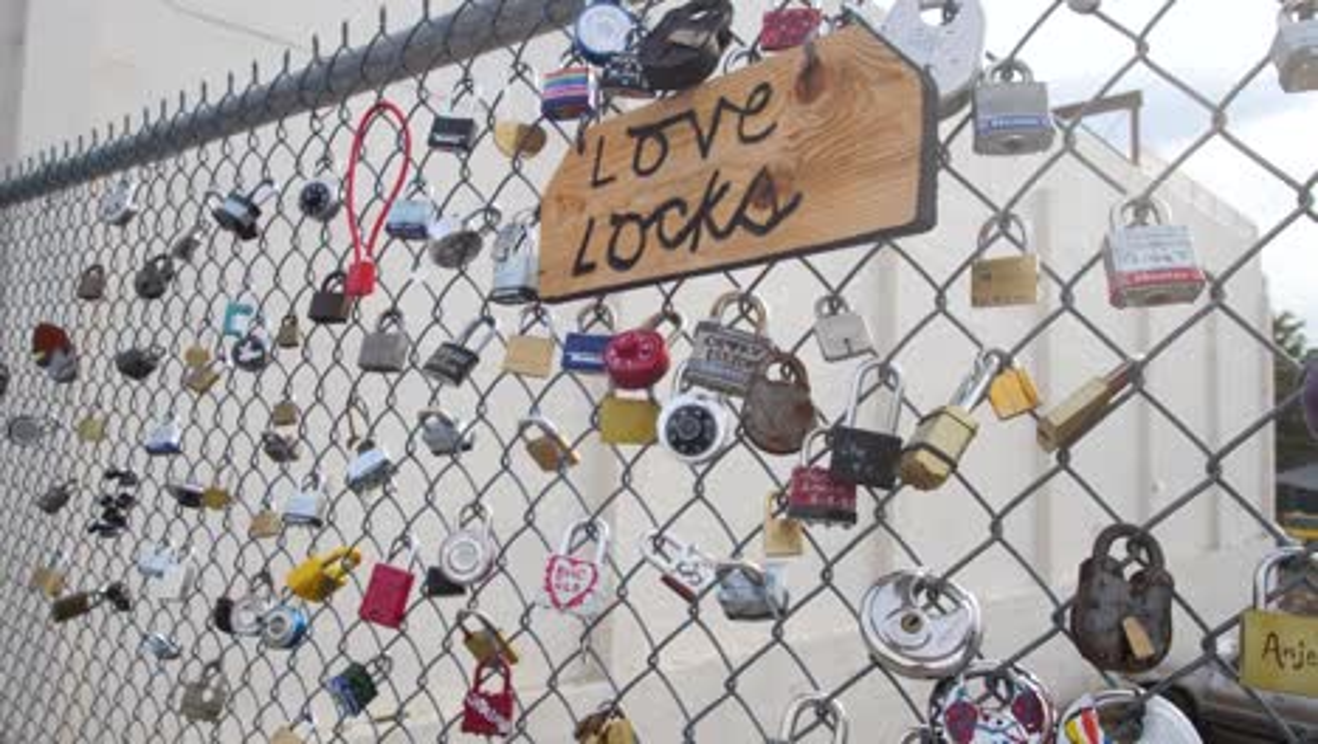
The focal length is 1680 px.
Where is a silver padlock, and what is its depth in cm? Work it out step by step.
Position in the image: (922, 624)
Edge pixels: (863, 604), (978, 646)
Size in pixels = sqrt((978 - 863)^2 + (646 - 604)^2) = 122 px
Physical size ≈ 6.9 cm
Distance from the camera = focal length * physical size / size in pixels = 1680 * 6.9 / 122 = 95.0 cm
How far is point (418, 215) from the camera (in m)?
1.383
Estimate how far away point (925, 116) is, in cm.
92.2
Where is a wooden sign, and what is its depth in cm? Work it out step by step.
Position in the image: (747, 170)
Edge pixels: (542, 238), (936, 108)
Size in pixels = sqrt((936 - 542)^2 + (238 - 108)^2) = 415 px
Physical size ≈ 24.9 cm
Distance from the camera = focal length * physical size / size in pixels = 1680 * 24.9 / 415 = 100.8 cm
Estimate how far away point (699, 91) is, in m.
1.057
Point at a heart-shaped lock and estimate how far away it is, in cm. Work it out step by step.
Position in the image: (575, 570)
Edge pixels: (567, 610), (590, 519)
Size in pixels = sqrt((590 - 567)^2 + (610 - 519)^2) = 94 px
Physical size ≈ 6.4 cm
Distance from the camera = focal length * physical size / size in pixels = 1680 * 6.4 / 94 = 114.4 cm
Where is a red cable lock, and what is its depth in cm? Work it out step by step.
Position in the image: (359, 249)
Edge pixels: (356, 294), (387, 102)
Size in pixels = sqrt((387 - 356)^2 + (294 - 102)^2) = 194 px
Physical size ≈ 16.7 cm
Distance from the camera = focal length * physical size / size in pixels = 1680 * 16.7 / 194 = 144.6 cm
